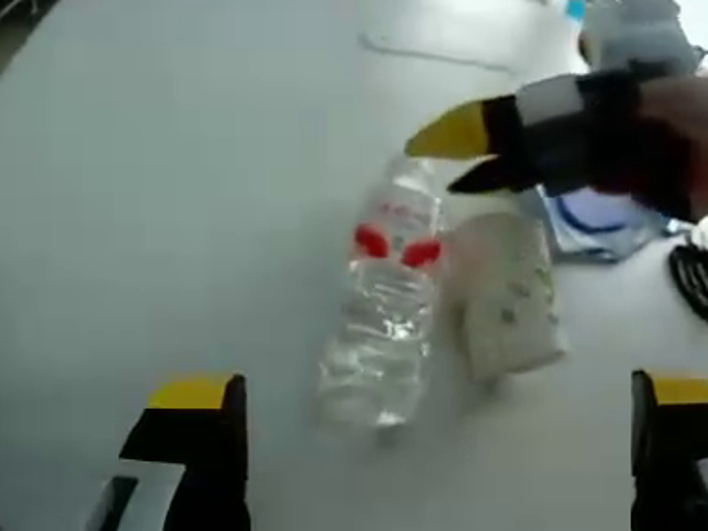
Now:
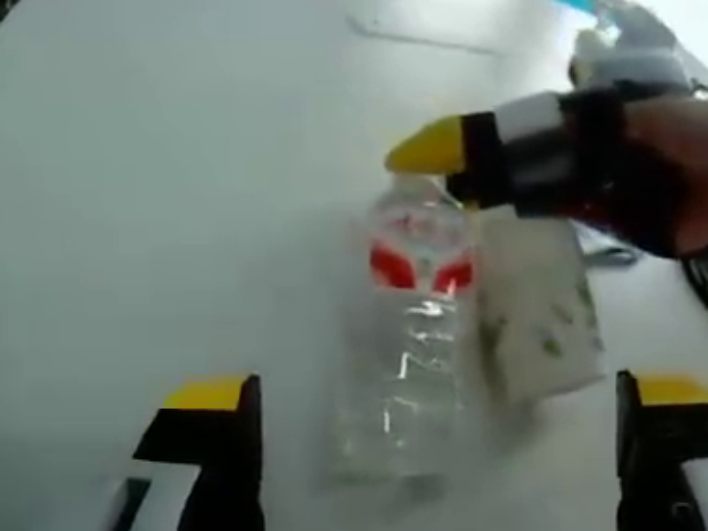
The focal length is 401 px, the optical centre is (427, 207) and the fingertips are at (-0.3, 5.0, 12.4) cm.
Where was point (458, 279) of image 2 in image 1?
[429, 257]
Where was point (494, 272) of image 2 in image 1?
[467, 259]
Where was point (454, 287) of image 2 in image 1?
[426, 264]
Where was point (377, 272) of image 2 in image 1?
[359, 248]
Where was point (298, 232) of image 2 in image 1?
[302, 224]
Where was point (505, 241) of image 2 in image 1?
[481, 235]
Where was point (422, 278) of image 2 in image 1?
[395, 252]
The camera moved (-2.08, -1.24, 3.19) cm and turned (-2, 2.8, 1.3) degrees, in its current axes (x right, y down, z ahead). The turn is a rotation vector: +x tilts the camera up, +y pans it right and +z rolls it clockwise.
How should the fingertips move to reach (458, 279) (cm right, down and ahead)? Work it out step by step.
Same point in image 1: (429, 257)
Lens distortion: small
Without the rotation = (429, 257) rotated by (2, -2.8, -1.3) degrees = (410, 243)
Disparity in x = 410 − 458 = -48 px
Pixels from centre = 410 − 427 = -17 px
Depth = (focal length × move right − pixels from centre × move ahead) ÷ disparity = (401 × (-2.08) − (-17) × 3.19) ÷ (-48) = (-834.08 − (-54.23)) ÷ (-48) = -779.85 ÷ (-48) = 16.2 cm
Right of the camera = (x − centre x) × depth ÷ focal length = (458 − 427) × 16.2 ÷ 401 = 1.3 cm
Down from the camera = (y − centre y) × depth ÷ focal length = (279 − 207) × 16.2 ÷ 401 = 2.9 cm
Offset = (right, down, depth) − fingertips = (1.3, 2.9, 16.2) − (-0.3, 5.0, 12.4) = (1.6, -2.1, 3.8) cm
If I closed now, would that point be between the fingertips? no
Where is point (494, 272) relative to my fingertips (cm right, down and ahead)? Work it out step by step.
Same point in image 1: (467, 259)
Lens distortion: small
Without the rotation = (467, 259) rotated by (2, -2.8, -1.3) degrees = (448, 244)
Disparity in x = 448 − 494 = -46 px
Pixels from centre = 448 − 427 = 21 px
Depth = (focal length × move right − pixels from centre × move ahead) ÷ disparity = (401 × (-2.08) − 21 × 3.19) ÷ (-46) = (-834.08 − 66.99) ÷ (-46) = -901.07 ÷ (-46) = 19.6 cm
Right of the camera = (x − centre x) × depth ÷ focal length = (494 − 427) × 19.6 ÷ 401 = 3.3 cm
Down from the camera = (y − centre y) × depth ÷ focal length = (272 − 207) × 19.6 ÷ 401 = 3.2 cm
Offset = (right, down, depth) − fingertips = (3.3, 3.2, 19.6) − (-0.3, 5.0, 12.4) = (3.6, -1.8, 7.2) cm
If I closed now, would that point be between the fingertips? no
